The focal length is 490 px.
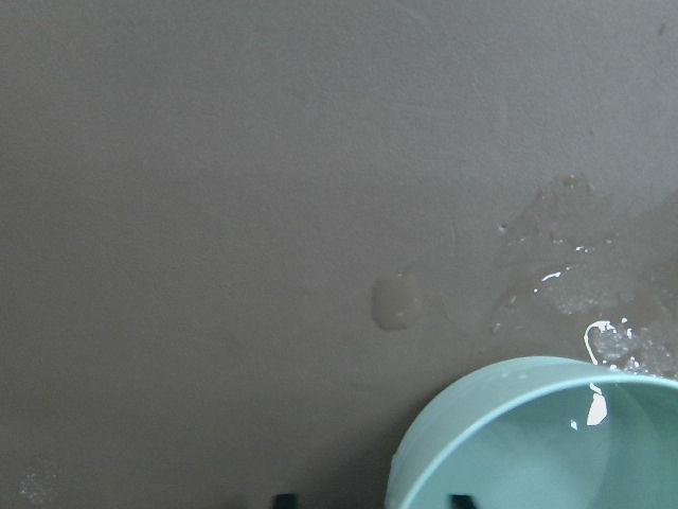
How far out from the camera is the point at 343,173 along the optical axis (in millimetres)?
156

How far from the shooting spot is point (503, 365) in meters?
0.167

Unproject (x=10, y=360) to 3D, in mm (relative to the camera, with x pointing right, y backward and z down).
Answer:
(-105, -157, 33)

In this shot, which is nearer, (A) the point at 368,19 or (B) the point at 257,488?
(A) the point at 368,19

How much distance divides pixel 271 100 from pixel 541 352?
0.403 feet

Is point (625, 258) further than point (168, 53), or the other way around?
point (625, 258)

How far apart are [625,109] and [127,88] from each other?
15.6cm

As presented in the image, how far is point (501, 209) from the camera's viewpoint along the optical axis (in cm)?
16.1

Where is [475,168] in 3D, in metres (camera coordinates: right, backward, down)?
(0.044, -0.158, -0.029)

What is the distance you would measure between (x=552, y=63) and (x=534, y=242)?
0.187 feet

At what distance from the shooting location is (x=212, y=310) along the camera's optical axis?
0.522 ft

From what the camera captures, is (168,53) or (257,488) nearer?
(168,53)

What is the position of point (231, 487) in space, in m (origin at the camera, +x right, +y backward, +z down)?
(-0.037, -0.169, 0.079)

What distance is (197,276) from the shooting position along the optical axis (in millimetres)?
157

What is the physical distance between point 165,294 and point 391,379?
0.260ft

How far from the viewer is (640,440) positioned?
171 mm

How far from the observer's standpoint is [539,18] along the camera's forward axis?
6.02 inches

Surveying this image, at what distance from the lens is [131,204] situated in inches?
5.99

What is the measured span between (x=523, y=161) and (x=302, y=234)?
0.075 m

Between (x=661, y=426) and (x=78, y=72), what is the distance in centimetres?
22.0

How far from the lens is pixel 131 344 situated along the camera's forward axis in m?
0.159
